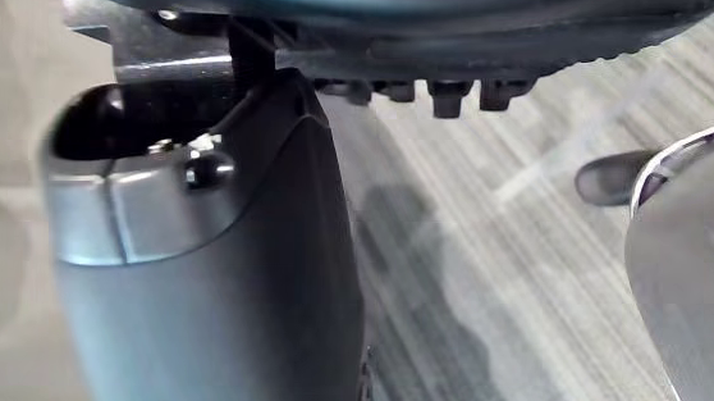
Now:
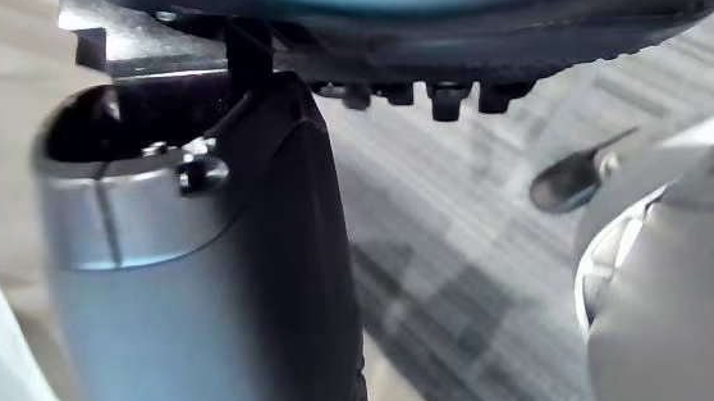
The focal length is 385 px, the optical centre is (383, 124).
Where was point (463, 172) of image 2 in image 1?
[436, 169]
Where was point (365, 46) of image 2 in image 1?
on the gripper
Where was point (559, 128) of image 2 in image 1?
[535, 161]
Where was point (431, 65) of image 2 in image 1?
on the gripper
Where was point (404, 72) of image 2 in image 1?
on the gripper
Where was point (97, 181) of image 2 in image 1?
on the gripper
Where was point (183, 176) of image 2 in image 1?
on the gripper
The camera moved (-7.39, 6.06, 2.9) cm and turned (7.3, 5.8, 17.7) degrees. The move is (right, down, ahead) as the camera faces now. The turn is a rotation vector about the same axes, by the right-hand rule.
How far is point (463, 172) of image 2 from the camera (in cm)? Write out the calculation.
Same point in image 1: (436, 169)
Lens distortion: small
Corrected for the turn = (436, 169) rotated by (-7.3, -5.8, -17.7) degrees = (417, 206)
Disparity in x = 417 - 463 = -46 px
Pixels from centre = 417 - 383 = 34 px
Depth = (focal length * move right - pixels from centre * move ahead) / disparity = (385 * (-7.39) - 34 * 2.9) / (-46) = (-2845.15 - 98.6) / (-46) = -2943.75 / (-46) = 64.0 cm
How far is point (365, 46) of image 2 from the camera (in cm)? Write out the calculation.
Same point in image 1: it moves with the camera, so can't triangulate
Estimated depth ≈ 6.8 cm
